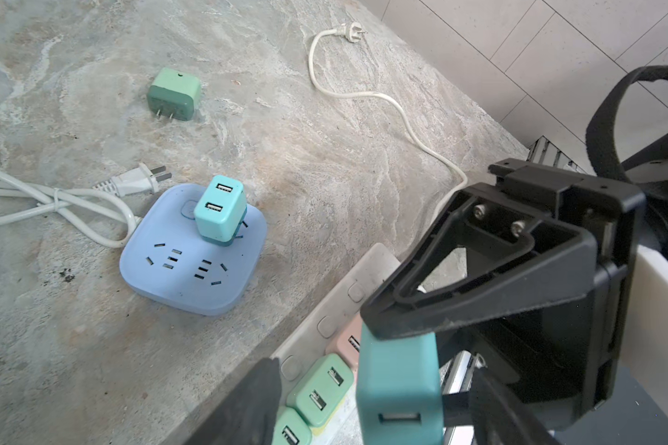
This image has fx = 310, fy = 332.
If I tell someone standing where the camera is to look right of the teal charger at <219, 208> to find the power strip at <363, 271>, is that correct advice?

yes

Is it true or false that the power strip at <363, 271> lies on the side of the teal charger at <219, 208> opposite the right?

false

